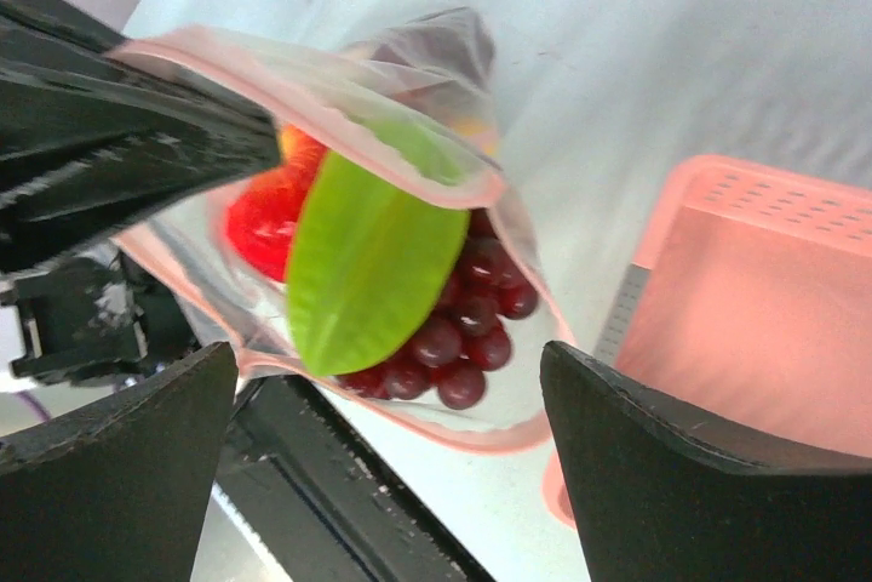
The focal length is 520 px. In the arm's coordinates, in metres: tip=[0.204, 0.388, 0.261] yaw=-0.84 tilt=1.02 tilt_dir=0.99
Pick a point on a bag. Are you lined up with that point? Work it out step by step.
Bag: pixel (397, 146)
Where the gripper would land, going straight down: (441, 349)
Gap right in the image ≈ 0.003 m
Gap up in the image ≈ 0.060 m
Image right, in the arm's axes = (cos(yaw), sin(yaw)) = (cos(-0.84), sin(-0.84)) = (0.667, -0.745)
Image up, in the arm's axes = (-sin(yaw), cos(yaw)) = (0.745, 0.667)
Move = gap right · image right + gap up · image up = 0.003 · (0.667, -0.745) + 0.060 · (0.745, 0.667) = (0.047, 0.038) m
New position = tip + move = (0.204, 0.388) + (0.047, 0.038) = (0.251, 0.426) m
Length of the move = √(0.047² + 0.038²) = 0.060 m
Lined up (within 0.02 m)? 0.060 ≥ 0.02, so no
